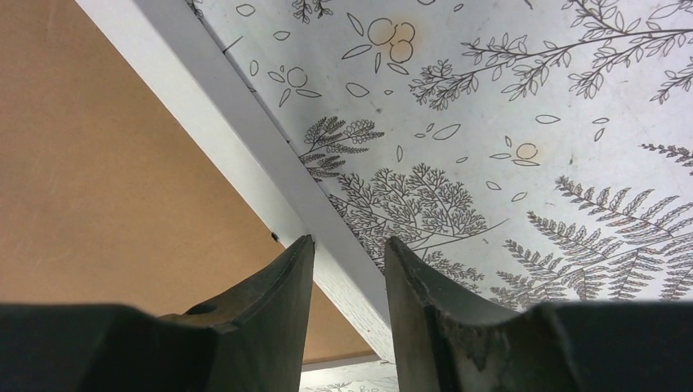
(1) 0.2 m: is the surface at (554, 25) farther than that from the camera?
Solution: No.
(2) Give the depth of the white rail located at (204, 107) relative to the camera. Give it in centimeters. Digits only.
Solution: 12.7
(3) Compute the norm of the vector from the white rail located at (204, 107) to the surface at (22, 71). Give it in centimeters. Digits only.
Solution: 8.0
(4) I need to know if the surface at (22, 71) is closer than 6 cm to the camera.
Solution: No.
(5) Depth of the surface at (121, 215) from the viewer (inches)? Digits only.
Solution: 6.9
